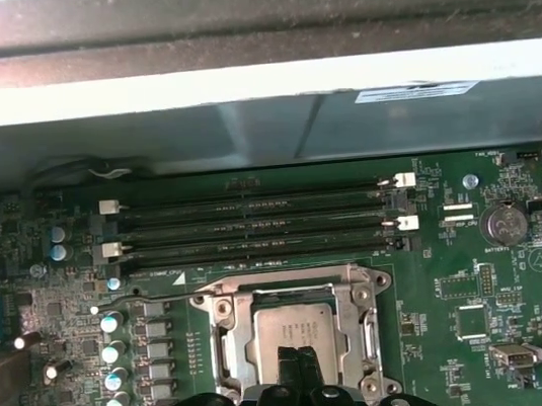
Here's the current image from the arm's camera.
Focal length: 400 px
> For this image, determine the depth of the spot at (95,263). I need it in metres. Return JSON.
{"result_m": 0.204}
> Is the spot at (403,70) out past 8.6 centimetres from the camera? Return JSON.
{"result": false}
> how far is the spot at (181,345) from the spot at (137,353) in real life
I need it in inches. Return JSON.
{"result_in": 0.9}
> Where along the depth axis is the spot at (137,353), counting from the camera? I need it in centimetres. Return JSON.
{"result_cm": 20.3}
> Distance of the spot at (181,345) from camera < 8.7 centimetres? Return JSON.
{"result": false}
